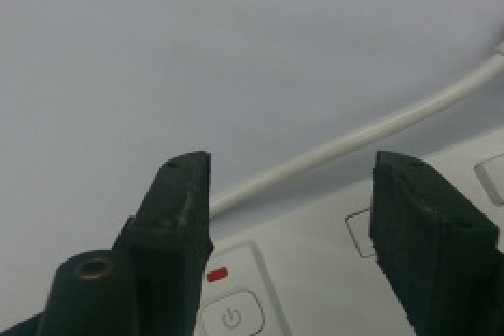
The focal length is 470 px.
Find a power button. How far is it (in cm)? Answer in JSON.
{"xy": [231, 317], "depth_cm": 14.1}
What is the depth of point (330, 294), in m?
0.14
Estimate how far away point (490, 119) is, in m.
0.18
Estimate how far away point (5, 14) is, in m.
0.22
